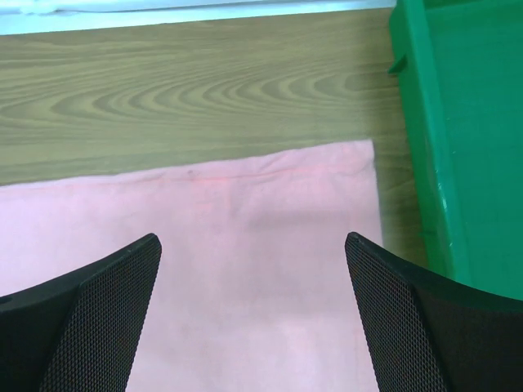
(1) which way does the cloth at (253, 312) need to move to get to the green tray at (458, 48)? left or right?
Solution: right
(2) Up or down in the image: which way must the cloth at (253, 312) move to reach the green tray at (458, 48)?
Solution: up
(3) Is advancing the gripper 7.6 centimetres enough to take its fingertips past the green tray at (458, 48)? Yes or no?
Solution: no
